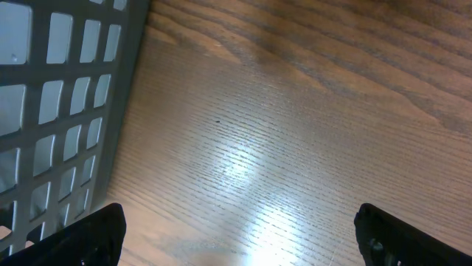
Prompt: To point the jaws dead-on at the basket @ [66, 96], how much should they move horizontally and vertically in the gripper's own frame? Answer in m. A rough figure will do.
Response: Left 0.10 m; up 0.03 m

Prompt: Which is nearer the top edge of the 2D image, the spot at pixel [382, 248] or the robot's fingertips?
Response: The robot's fingertips

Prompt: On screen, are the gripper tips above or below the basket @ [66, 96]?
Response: Below

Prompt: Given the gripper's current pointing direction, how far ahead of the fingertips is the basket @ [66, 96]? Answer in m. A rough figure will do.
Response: ~0.07 m

